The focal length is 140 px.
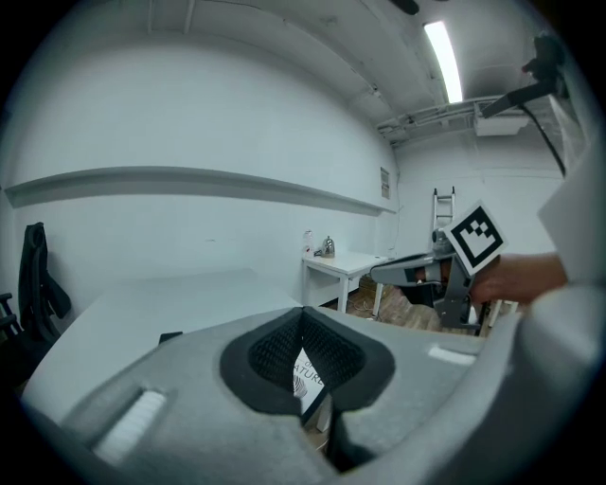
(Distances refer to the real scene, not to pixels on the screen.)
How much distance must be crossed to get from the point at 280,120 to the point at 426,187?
118.19 inches

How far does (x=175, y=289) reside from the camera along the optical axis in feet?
2.079

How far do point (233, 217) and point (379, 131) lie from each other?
3.134 m

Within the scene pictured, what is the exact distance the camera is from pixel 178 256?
2.846ft

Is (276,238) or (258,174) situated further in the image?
(276,238)

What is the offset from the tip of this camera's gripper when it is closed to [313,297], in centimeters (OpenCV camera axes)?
(12.9, 67.3, 161.6)

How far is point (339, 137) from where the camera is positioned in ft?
5.142

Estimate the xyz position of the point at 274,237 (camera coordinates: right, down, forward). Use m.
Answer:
(-0.272, -0.029, 1.330)

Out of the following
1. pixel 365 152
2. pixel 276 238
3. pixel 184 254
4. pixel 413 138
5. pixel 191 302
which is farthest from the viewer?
pixel 413 138

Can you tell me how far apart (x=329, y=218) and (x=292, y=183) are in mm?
722

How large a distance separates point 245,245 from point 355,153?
1878mm

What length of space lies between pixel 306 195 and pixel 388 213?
83.18 inches

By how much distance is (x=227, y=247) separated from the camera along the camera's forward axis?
1.091m

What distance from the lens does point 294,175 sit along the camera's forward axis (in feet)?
4.060

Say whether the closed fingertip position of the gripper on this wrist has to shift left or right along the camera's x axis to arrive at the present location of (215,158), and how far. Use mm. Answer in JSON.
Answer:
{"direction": "left", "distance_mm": 626}

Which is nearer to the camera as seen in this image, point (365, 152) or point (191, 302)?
point (191, 302)

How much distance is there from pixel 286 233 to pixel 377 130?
9.176 feet

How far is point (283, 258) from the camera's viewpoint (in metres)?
1.411

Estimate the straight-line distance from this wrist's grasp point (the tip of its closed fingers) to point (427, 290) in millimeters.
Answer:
188

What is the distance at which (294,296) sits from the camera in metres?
1.531

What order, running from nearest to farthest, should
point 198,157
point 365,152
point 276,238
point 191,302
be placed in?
point 191,302 < point 198,157 < point 276,238 < point 365,152

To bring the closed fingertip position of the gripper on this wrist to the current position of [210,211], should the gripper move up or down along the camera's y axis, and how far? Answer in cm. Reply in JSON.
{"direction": "up", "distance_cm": 27.6}

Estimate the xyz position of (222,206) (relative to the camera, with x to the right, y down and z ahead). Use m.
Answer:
(-0.638, -0.275, 1.040)

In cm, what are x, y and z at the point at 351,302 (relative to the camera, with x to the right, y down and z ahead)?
(74.5, 95.4, 202.3)

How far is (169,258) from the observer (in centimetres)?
82.9

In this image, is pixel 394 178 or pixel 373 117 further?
pixel 394 178

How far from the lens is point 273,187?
4.192 feet
